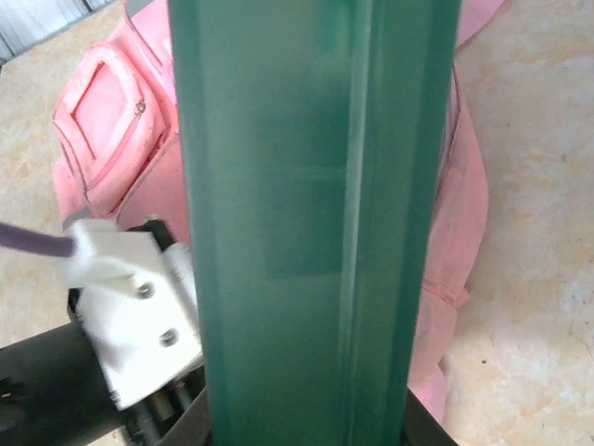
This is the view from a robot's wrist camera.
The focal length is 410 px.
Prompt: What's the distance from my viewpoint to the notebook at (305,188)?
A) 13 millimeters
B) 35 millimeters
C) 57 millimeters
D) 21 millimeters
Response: C) 57 millimeters

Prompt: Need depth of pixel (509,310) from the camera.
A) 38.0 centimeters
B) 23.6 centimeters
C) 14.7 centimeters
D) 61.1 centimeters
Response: B) 23.6 centimeters

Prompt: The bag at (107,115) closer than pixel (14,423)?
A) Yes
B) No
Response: B) No

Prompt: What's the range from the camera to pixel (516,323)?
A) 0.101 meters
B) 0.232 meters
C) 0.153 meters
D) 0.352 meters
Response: B) 0.232 meters

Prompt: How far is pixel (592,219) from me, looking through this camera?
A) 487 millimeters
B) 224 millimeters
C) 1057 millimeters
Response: B) 224 millimeters

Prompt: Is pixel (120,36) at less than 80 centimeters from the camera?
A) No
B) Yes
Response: B) Yes

